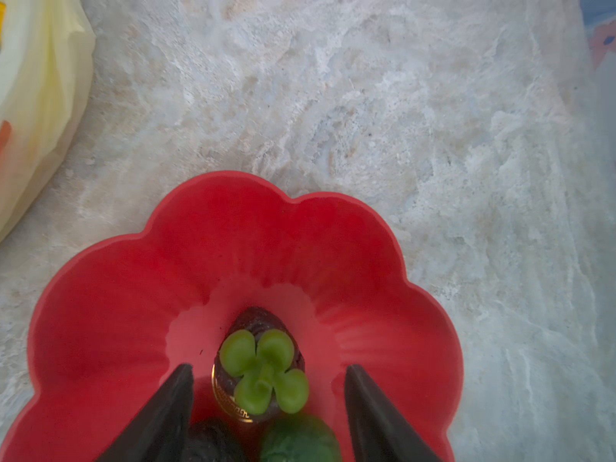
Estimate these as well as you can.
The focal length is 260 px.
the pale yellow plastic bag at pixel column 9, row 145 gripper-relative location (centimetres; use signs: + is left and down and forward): [+13.6, -6.6, +7.4]
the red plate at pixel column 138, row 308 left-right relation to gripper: left
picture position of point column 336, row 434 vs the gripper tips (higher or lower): lower
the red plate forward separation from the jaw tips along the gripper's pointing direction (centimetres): 6.7
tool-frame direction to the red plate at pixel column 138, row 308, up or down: down
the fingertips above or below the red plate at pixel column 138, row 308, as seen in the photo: below
